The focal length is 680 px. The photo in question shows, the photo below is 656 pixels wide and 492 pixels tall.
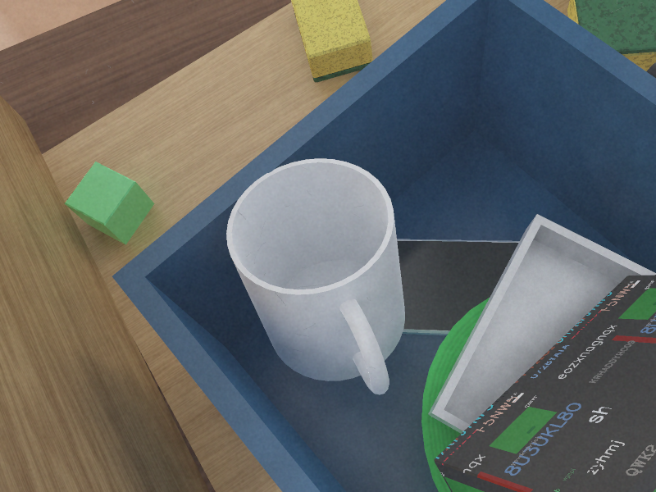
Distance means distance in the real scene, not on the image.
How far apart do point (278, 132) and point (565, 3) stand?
0.928 feet

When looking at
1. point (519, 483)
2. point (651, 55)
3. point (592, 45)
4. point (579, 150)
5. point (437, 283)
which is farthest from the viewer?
point (651, 55)

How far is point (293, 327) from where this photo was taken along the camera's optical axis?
377mm

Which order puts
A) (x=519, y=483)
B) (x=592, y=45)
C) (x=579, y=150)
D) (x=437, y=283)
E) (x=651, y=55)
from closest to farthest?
(x=519, y=483), (x=592, y=45), (x=579, y=150), (x=437, y=283), (x=651, y=55)

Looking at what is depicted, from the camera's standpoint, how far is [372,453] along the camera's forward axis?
1.610 ft

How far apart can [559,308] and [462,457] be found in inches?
5.57

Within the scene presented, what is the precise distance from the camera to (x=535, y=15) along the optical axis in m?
0.411

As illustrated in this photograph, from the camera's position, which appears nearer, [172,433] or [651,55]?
[172,433]

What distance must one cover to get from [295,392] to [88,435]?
0.193 meters

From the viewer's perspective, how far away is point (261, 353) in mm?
529

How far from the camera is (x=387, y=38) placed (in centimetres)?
62.7

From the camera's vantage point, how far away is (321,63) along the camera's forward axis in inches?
23.46

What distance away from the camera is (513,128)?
52.2cm

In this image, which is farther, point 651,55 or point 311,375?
point 651,55

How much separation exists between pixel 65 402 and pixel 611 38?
0.487 m

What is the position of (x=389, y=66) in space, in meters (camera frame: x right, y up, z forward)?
(0.037, 0.108, 0.412)

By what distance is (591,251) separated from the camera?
0.391 m

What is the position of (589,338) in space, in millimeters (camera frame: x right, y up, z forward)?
(132, -47, 346)

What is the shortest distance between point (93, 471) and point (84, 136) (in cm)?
38.6

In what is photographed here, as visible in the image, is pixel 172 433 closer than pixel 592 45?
No

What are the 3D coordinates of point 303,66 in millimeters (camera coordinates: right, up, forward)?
(-22, 164, 628)

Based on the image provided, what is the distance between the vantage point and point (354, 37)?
1.921 feet

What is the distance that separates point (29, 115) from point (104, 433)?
0.394 metres
